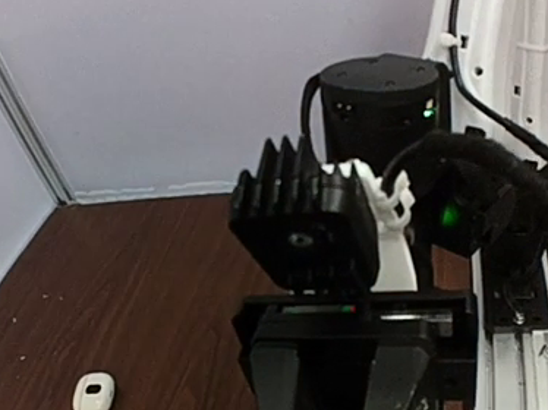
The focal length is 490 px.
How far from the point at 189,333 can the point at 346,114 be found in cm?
39.0

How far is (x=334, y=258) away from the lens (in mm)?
144

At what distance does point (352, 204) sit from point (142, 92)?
0.677 metres

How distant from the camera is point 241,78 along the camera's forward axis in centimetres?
68.8

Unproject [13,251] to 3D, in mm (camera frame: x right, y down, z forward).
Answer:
(-457, 72, 782)

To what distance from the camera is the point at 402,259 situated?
18.2 cm

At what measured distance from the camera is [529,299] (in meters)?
0.444

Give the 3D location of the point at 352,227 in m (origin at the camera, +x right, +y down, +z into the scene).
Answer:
(0.021, 0.006, 0.131)

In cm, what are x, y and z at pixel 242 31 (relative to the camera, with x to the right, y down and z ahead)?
(-4.1, -23.6, 64.2)

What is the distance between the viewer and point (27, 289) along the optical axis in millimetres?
684

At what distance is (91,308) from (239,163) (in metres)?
0.322

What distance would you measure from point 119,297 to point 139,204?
0.215 m

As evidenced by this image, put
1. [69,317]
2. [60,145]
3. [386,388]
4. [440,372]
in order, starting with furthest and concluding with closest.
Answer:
1. [60,145]
2. [69,317]
3. [440,372]
4. [386,388]

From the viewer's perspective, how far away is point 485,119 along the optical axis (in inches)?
10.86

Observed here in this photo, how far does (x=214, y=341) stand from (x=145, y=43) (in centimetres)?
44.2

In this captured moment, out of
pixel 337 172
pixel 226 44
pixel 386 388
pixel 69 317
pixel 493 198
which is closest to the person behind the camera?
pixel 337 172

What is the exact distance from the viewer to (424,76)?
0.717 ft

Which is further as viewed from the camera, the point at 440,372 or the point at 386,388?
the point at 440,372

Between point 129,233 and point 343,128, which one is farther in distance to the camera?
point 129,233

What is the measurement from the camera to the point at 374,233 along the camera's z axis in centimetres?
14.6

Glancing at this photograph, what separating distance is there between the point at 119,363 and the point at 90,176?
465 mm

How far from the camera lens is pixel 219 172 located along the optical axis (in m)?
0.801
